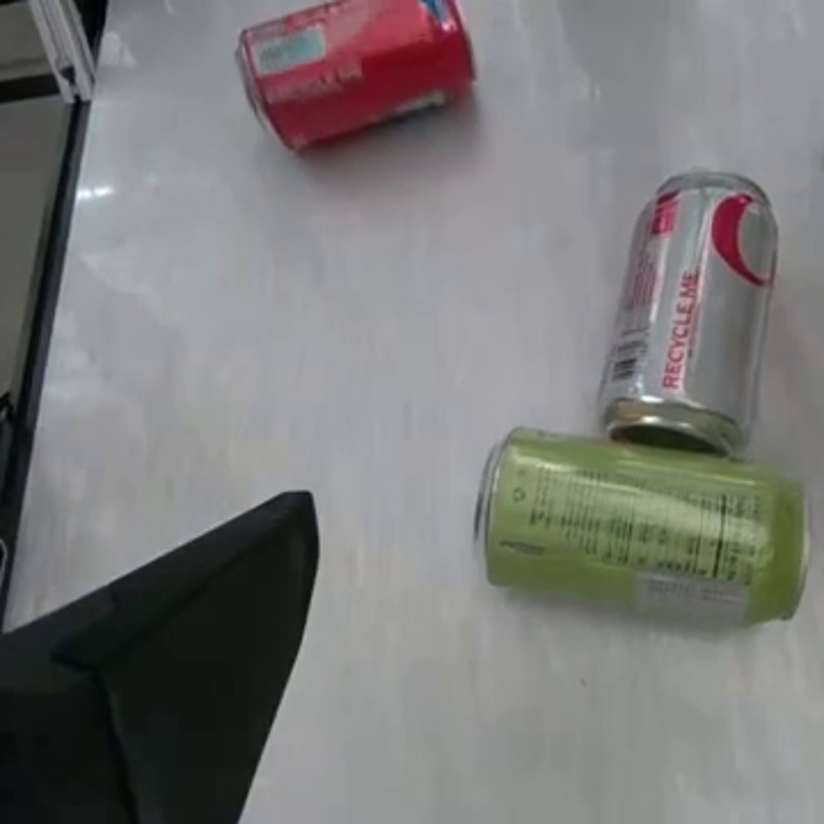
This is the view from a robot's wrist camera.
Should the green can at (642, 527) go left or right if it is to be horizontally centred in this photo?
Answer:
Left.
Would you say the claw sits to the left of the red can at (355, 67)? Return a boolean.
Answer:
False
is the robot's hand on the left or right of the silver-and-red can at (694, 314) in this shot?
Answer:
Left.
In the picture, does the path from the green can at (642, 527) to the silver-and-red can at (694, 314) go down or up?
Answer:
Up.
